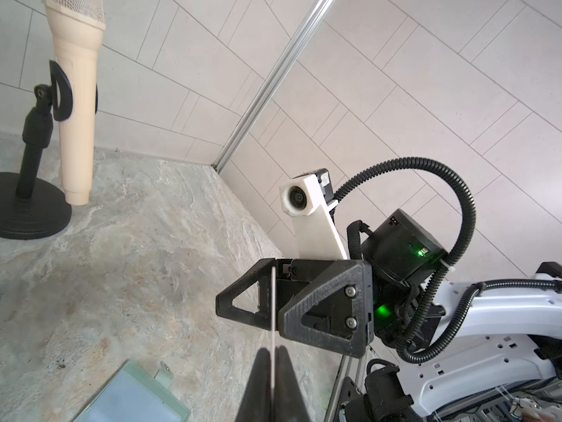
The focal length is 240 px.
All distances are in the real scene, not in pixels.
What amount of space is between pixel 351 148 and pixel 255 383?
73.5 cm

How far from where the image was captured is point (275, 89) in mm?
817

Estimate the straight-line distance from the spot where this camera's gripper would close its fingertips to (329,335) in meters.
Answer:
0.088

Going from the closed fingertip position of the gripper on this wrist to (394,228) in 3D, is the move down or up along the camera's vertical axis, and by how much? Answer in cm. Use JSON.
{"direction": "up", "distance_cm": 3.9}

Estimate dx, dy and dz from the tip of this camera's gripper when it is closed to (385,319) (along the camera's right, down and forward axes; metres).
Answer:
(0.122, 0.059, 0.173)

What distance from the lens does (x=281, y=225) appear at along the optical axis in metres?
0.853

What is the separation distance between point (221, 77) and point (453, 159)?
65.1 cm

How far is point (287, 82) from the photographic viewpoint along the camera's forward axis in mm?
801

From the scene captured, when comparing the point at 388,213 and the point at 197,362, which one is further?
the point at 388,213

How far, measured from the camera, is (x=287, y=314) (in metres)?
0.144

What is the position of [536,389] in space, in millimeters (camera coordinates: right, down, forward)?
(346, 225, 320)

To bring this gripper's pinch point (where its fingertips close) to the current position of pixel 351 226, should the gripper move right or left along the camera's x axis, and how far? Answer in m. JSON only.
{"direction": "right", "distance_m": 0.081}

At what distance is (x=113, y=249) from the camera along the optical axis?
38.6 centimetres

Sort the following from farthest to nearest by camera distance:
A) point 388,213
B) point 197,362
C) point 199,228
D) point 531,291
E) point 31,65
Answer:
point 388,213, point 199,228, point 31,65, point 197,362, point 531,291

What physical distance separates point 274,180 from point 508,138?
0.624 metres

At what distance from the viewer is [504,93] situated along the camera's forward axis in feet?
1.922

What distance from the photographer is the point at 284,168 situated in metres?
0.832

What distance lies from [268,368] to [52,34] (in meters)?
0.338

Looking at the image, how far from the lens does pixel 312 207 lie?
0.209 metres

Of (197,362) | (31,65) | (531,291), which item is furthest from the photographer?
(31,65)

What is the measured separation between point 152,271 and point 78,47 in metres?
0.307

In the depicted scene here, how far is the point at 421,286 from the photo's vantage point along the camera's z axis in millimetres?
247

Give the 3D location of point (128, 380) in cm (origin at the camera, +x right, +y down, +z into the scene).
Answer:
(-18.9, 19.6, 27.3)

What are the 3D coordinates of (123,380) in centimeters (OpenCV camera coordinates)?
(-19.3, 19.4, 26.9)

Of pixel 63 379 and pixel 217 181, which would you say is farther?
pixel 217 181

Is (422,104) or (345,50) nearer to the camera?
(422,104)

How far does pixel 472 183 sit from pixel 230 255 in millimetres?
636
